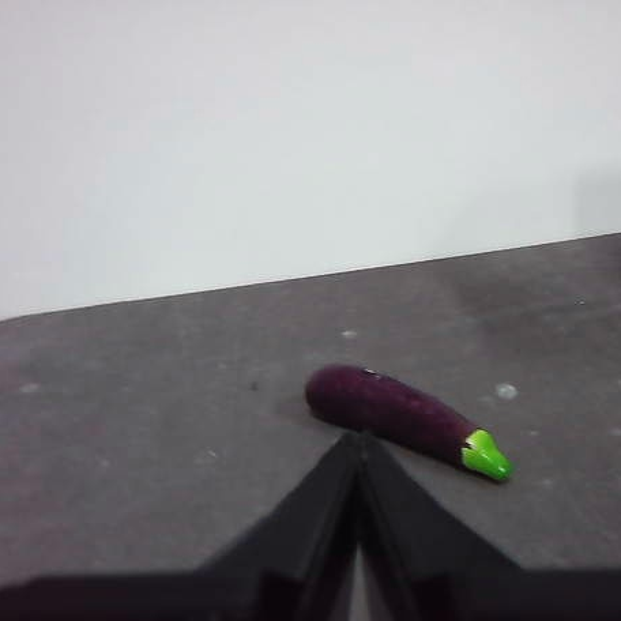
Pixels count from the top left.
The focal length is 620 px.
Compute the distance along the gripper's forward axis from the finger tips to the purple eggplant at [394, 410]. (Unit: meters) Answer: 0.268 meters ahead.
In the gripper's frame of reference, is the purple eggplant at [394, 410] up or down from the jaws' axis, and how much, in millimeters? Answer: Shift 129 millimeters down.
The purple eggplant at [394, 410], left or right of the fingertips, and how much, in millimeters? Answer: Roughly 25 millimeters right.
